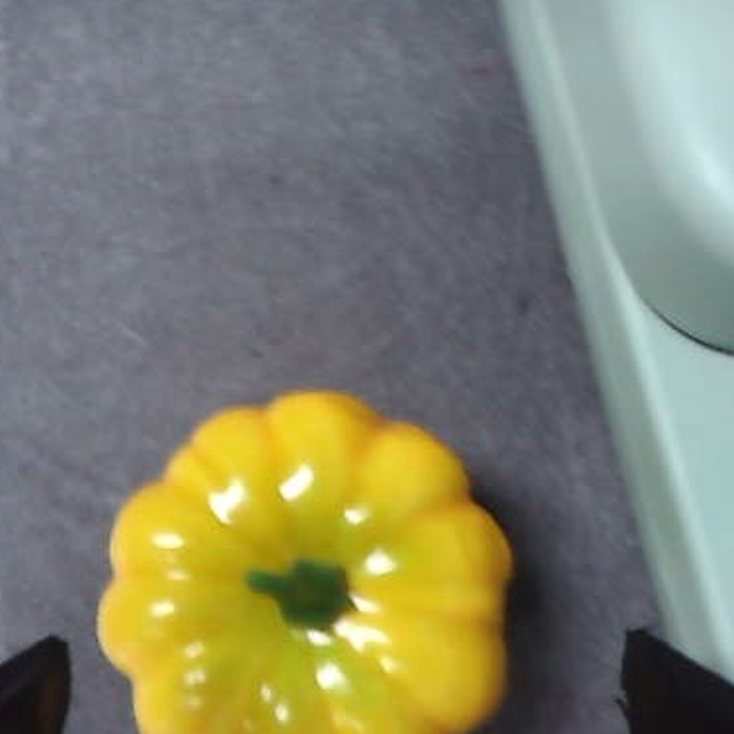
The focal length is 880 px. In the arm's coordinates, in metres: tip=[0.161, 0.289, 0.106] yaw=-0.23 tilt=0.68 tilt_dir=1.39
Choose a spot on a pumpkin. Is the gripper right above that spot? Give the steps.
Pumpkin: at (305, 602)
Where the gripper would land: (356, 677)
Offset right in the picture: about -0.009 m
Offset up in the picture: about 0.012 m
Picture right, in the arm's axes = (cos(yaw), sin(yaw)) = (cos(-0.23), sin(-0.23)) = (0.974, -0.228)
Picture up, in the arm's axes = (-sin(yaw), cos(yaw)) = (0.228, 0.974)
Move = offset right * picture right + offset up * picture up = -0.009 * (0.974, -0.228) + 0.012 * (0.228, 0.974) = (-0.006, 0.014) m
Target = tip + move = (0.161, 0.289) + (-0.006, 0.014) = (0.155, 0.303) m
Distance to move = sqrt((-0.006)^2 + 0.014^2) = 0.015 m
Lined up (within 0.02 m)? 0.015 < 0.02, so yes
